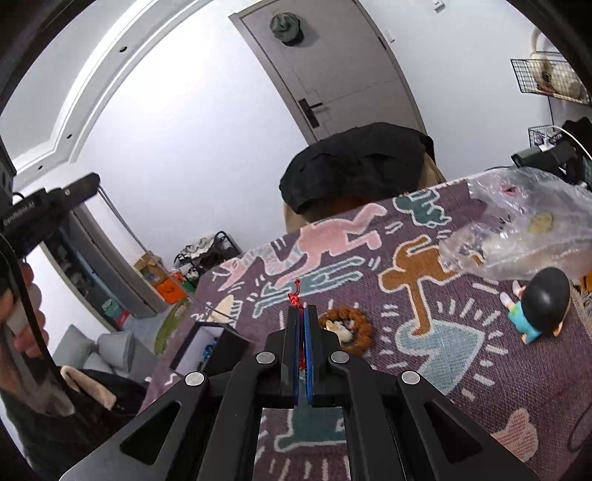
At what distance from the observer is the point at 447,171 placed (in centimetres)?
130.8

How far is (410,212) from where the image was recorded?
0.423m

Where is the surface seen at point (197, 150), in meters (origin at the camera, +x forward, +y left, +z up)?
(1.599, 0.842, 0.854)

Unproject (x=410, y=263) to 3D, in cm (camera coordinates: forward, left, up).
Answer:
(33.7, -17.9, -1.4)

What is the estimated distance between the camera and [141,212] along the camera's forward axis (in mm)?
1961

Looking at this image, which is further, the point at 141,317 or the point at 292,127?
the point at 141,317

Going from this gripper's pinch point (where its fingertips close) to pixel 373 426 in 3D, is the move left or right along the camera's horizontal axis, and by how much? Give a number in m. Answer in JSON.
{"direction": "right", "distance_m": 0.019}

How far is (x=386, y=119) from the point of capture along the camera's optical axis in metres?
1.348

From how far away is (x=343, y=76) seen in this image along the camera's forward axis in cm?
119.3

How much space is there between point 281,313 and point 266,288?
9.9 cm

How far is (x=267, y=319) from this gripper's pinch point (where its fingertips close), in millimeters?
295

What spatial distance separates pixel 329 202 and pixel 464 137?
0.944 metres

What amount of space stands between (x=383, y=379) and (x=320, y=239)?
444mm

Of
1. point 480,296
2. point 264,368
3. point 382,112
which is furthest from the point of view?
point 382,112

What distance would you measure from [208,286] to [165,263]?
2174 millimetres

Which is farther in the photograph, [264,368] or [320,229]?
[320,229]

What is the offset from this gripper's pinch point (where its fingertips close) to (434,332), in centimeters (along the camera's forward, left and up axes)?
(10.3, -16.3, -5.8)

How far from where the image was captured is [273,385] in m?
0.070

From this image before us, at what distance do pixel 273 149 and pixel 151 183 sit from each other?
1.242 metres

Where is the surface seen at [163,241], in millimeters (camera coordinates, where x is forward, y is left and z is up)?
(2165, 1476, 146)

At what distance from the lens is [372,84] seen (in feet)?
3.957

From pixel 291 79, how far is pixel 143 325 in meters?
3.314

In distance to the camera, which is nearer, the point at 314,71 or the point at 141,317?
the point at 314,71

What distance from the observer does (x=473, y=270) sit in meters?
0.227

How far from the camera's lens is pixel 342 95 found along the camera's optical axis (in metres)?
1.284

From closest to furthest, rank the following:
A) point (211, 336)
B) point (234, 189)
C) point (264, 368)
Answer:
point (264, 368) → point (211, 336) → point (234, 189)

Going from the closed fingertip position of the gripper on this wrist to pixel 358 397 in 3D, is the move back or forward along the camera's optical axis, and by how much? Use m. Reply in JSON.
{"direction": "back", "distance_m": 0.072}
